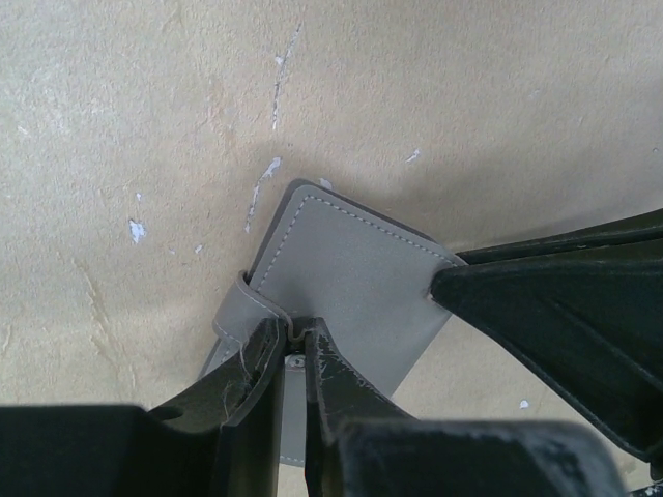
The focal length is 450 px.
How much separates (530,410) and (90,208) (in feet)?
0.772

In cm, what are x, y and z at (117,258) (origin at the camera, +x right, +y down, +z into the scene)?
(-7.8, 0.4, 16.0)

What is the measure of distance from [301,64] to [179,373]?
0.130 m

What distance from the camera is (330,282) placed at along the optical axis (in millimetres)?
166

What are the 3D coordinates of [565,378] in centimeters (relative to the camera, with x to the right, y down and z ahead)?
(7.6, 4.2, 14.6)

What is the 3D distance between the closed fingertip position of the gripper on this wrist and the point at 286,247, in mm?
30

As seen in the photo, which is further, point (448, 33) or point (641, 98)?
point (641, 98)

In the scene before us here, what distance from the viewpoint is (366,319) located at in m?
0.173

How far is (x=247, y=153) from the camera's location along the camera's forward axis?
0.159 metres

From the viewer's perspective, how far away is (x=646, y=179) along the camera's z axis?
207mm

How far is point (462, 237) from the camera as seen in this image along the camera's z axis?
19.4 centimetres

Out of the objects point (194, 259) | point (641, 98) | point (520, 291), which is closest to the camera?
point (520, 291)

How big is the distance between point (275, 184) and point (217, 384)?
94 millimetres

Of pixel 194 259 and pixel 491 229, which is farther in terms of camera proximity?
pixel 491 229

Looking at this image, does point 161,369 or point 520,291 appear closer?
point 520,291

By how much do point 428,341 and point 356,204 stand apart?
0.064 m

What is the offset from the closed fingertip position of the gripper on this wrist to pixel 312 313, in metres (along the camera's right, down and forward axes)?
(0.005, -0.002, 0.021)

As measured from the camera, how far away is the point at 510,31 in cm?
16.8

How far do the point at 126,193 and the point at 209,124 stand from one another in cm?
3.8

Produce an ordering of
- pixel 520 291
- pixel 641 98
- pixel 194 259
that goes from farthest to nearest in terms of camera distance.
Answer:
pixel 641 98
pixel 194 259
pixel 520 291

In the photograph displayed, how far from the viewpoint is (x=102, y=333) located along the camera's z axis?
0.168 m

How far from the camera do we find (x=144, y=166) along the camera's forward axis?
152 mm

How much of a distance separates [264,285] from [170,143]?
0.060m

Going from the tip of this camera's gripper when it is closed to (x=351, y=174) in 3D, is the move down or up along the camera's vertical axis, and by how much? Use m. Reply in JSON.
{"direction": "up", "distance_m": 0.055}

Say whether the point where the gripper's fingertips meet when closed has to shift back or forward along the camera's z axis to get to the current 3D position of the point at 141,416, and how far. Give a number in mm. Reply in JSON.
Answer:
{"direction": "back", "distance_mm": 116}

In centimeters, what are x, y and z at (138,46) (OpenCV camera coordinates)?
(-6.2, -6.4, 14.0)

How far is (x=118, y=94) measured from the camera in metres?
0.143
